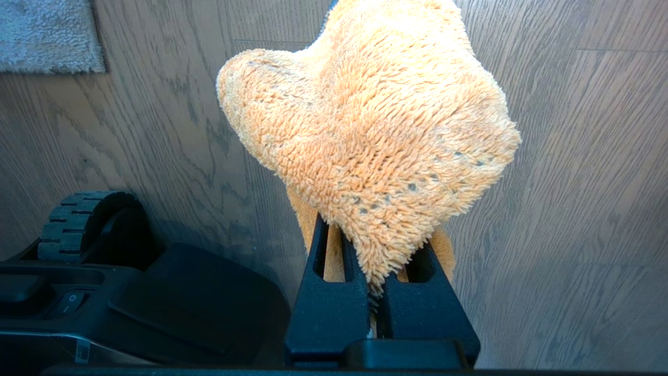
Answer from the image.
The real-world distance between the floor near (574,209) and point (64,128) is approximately 598 mm.
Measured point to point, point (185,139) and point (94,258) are 168 mm apart.
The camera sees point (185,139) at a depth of 402 mm.
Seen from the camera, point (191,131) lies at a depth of 396 mm.
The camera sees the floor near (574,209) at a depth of 346 mm.
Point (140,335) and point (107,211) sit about 174 mm from each other.
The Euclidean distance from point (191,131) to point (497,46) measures 333 mm.
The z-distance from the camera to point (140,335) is 308 mm.
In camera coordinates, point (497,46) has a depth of 286 mm.
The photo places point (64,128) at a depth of 414 mm.
